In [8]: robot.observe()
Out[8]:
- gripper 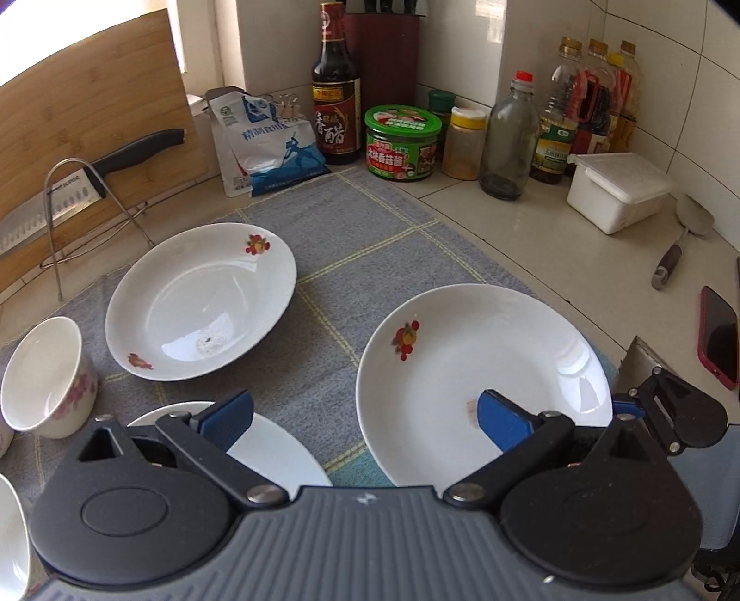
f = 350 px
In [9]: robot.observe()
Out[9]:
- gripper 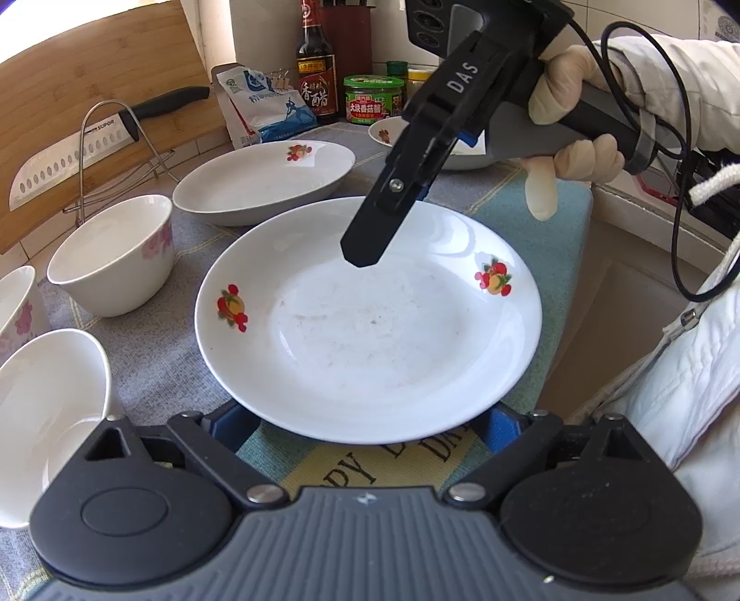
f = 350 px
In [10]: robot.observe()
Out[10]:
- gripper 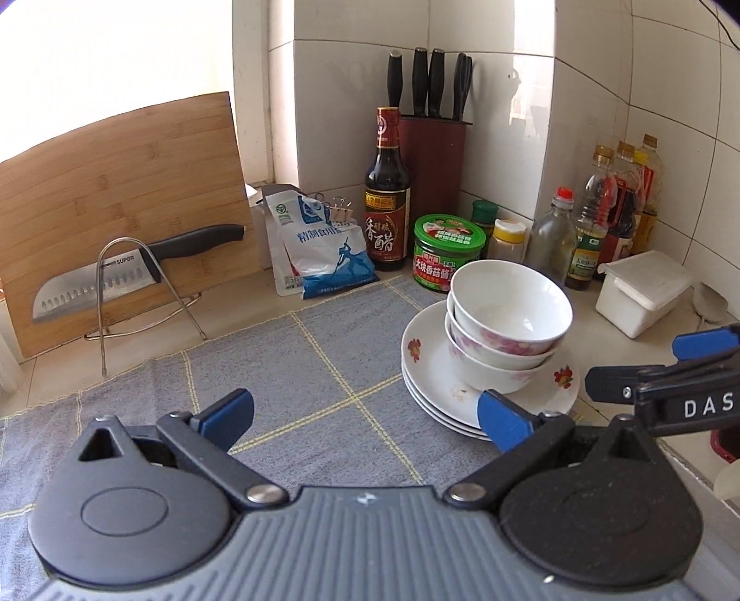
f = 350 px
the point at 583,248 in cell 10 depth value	45.2cm
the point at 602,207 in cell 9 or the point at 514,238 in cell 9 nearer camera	the point at 514,238 in cell 9
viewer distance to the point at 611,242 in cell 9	45.1cm
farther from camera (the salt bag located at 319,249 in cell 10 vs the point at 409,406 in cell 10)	the salt bag located at 319,249 in cell 10
